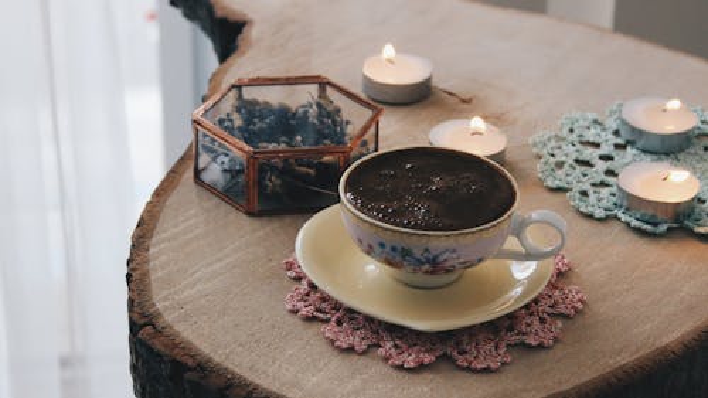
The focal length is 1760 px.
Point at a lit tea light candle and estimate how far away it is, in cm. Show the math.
Pixel: (657, 191)
Endpoints: (618, 184), (694, 197)
Size in the image = sqrt((694 - 618)^2 + (197 - 184)^2) = 77 px
Real size: about 3.7 cm
Depth = focal length * real size / size in the image = 1760 * 3.7 / 77 = 84.6 cm
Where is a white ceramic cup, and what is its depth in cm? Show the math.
Pixel: (446, 247)
Endpoints: (350, 235), (562, 238)
Size in the image = sqrt((562 - 350)^2 + (238 - 235)^2) = 212 px
Real size: about 9.0 cm
Depth = focal length * real size / size in the image = 1760 * 9.0 / 212 = 74.7 cm
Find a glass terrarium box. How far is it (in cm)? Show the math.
Pixel: (281, 142)
Endpoints: (194, 159), (377, 123)
Size in the image = sqrt((377 - 194)^2 + (159 - 123)^2) = 187 px
Real size: about 9.1 cm
Depth = focal length * real size / size in the image = 1760 * 9.1 / 187 = 85.6 cm
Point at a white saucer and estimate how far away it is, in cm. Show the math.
Pixel: (408, 300)
Endpoints: (298, 258), (533, 298)
Size in the image = sqrt((533 - 298)^2 + (298 - 258)^2) = 238 px
Real size: about 10.5 cm
Depth = focal length * real size / size in the image = 1760 * 10.5 / 238 = 77.6 cm
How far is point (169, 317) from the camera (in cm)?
76.3
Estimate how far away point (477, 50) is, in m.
1.025
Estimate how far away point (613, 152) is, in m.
0.902
